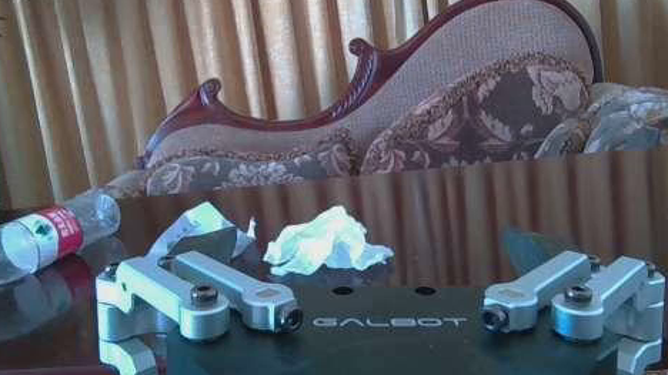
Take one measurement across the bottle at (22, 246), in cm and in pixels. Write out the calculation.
Actual span ≈ 5.9 cm
Edge pixels: (12, 221), (32, 272)
Apparent span = √((32 - 12)² + (272 - 221)²) = 55 px
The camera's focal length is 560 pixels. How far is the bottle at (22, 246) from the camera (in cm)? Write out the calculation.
Distance from the camera = focal length × actual span / apparent span = 560 × 5.9 / 55 = 60.1 cm
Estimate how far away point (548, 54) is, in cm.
171.2
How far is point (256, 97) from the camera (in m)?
2.60
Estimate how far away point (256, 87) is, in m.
2.60
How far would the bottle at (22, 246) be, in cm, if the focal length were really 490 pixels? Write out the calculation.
Distance from the camera = focal length × actual span / apparent span = 490 × 5.9 / 55 = 52.6 cm
